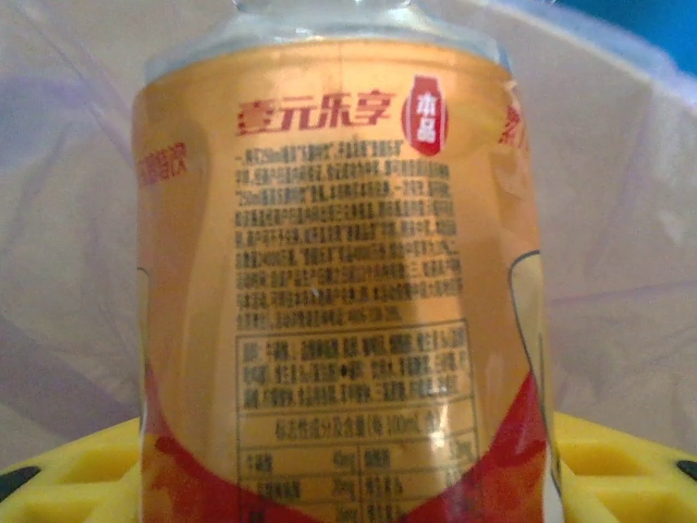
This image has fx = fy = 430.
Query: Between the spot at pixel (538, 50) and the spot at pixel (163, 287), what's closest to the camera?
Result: the spot at pixel (163, 287)
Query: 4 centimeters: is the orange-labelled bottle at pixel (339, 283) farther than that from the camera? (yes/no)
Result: yes
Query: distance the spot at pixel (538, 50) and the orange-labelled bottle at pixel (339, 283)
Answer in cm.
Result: 11 centimeters
